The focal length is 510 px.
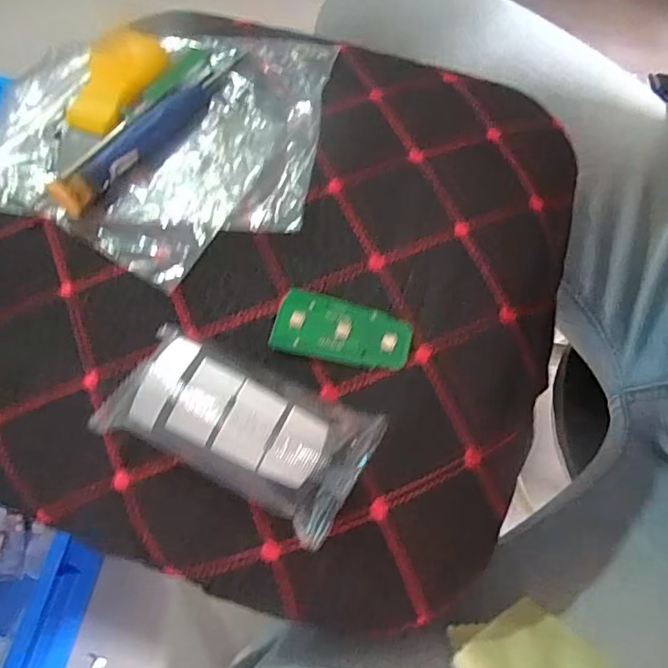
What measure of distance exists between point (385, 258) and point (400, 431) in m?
0.07

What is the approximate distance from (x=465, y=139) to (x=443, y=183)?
2.9cm

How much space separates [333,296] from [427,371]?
0.159 feet

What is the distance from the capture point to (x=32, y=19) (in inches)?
41.10

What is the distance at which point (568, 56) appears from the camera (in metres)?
1.02

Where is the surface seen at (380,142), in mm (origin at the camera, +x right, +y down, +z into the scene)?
(22, -91, 241)

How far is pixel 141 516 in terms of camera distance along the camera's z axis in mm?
187

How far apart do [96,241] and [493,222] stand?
0.17m

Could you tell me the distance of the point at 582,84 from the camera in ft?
3.25

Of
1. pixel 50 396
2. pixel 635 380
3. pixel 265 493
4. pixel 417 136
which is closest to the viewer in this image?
pixel 265 493

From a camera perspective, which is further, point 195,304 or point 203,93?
point 203,93

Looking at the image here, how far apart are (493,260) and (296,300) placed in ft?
0.29

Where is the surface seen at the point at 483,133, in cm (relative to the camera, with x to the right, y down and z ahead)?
(7.2, -9.7, 24.7)

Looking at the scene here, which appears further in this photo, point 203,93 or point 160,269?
point 203,93

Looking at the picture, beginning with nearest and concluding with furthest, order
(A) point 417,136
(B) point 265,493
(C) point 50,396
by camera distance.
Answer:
(B) point 265,493 → (C) point 50,396 → (A) point 417,136

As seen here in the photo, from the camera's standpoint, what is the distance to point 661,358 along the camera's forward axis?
13.09 inches

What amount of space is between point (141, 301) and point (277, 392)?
7.3 centimetres

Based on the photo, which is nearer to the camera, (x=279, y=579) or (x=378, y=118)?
(x=279, y=579)

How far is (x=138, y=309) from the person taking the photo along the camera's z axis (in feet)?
0.69

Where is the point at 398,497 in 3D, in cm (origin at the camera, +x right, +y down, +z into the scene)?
(2.3, 5.9, 18.6)

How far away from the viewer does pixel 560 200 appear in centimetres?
23.8

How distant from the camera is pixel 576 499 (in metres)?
0.31

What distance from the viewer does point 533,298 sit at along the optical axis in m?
0.22
